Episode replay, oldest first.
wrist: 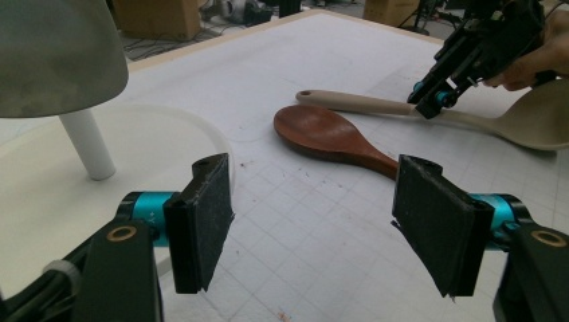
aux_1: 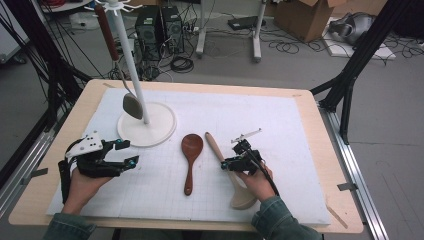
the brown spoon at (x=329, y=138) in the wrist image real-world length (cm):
10.4
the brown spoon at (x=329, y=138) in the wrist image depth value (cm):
28.2
